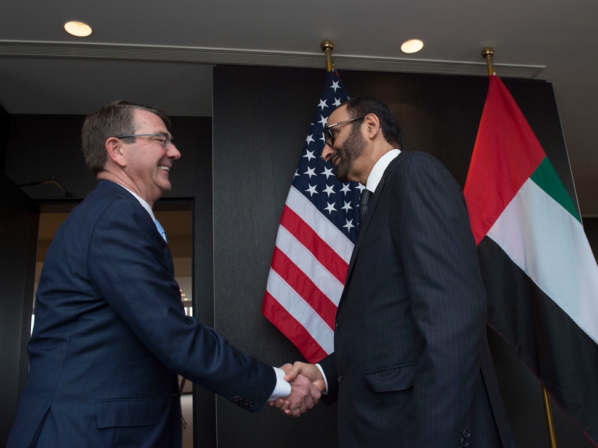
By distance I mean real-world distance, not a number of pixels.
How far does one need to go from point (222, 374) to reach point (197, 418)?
2.10 metres

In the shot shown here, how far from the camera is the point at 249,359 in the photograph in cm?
149

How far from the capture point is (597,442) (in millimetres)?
2214

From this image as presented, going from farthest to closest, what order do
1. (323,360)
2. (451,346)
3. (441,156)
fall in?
(441,156) > (323,360) > (451,346)

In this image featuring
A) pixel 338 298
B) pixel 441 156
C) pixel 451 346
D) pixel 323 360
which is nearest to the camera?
pixel 451 346

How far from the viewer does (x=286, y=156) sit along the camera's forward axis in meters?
3.04

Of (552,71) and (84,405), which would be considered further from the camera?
(552,71)

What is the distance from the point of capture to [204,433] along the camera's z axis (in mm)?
3214

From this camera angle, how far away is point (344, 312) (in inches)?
57.3

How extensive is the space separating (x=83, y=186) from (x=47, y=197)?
0.89 ft

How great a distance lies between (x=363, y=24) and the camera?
2841 mm

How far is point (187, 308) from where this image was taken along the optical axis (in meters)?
15.5

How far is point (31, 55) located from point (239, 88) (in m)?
1.25

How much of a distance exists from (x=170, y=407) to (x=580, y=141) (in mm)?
4999

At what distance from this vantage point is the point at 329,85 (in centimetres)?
290

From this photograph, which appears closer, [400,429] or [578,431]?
[400,429]

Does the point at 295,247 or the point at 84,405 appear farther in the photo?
the point at 295,247

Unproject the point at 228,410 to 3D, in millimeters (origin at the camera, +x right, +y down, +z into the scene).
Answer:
(-386, 1022, 2629)

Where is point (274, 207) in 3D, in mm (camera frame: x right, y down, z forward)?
(-146, -99, 2934)

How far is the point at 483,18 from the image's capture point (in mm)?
2837

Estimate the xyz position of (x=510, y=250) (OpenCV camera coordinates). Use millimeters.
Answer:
(1117, 139, 2522)

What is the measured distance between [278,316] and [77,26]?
6.43 ft

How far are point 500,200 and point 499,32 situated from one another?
1130 mm
